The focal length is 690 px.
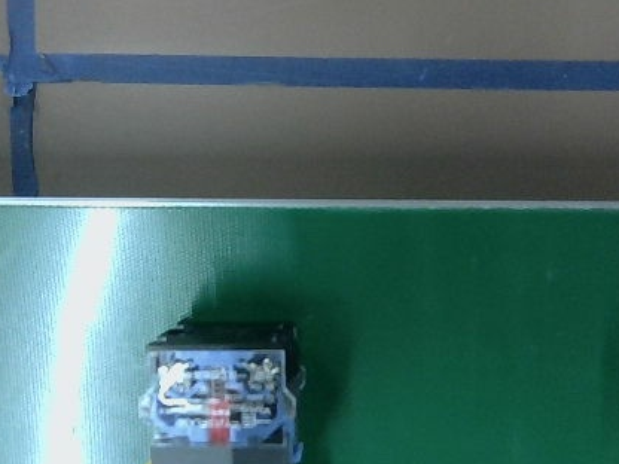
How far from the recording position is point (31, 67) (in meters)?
0.257

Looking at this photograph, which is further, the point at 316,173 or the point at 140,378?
the point at 316,173

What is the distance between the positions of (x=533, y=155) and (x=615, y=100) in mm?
33

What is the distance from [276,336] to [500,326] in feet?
0.197

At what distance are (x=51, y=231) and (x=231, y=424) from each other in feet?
0.239

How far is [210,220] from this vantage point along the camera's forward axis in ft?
0.611

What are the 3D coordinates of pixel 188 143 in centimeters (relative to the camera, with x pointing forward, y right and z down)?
(25.5, -4.4, -3.2)

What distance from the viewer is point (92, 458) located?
0.635ft

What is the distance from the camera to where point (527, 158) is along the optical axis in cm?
24.7

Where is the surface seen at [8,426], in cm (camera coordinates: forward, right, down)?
(19.5, -8.5, 5.5)

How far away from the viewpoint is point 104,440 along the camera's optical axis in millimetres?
193

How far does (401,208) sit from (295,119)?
84 mm

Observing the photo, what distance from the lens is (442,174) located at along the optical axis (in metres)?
0.250

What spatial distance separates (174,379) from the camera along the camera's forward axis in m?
0.168

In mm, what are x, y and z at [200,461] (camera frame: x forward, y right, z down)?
(168, -27, 57)

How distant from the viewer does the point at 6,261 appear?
0.191 meters

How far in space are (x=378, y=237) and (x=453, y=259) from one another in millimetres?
21

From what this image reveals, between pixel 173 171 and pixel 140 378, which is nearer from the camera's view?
pixel 140 378

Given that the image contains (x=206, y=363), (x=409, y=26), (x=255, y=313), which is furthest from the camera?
(x=409, y=26)

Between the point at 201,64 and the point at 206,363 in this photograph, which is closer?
the point at 206,363

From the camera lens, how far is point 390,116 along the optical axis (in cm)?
24.9

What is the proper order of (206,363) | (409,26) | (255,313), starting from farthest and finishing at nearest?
(409,26) > (255,313) > (206,363)

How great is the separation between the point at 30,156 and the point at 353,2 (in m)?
0.130
